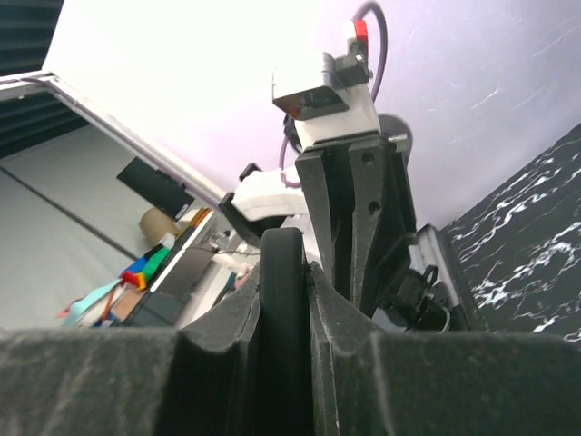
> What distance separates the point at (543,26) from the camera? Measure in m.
Around 0.631 m
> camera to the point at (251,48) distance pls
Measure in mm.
Around 726 mm
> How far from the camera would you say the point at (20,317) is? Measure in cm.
Around 225.2 cm
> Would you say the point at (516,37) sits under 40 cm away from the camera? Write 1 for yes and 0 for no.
0
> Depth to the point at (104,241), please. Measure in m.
Around 2.958 m
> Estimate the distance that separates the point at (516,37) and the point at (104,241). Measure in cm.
Around 308.0 cm
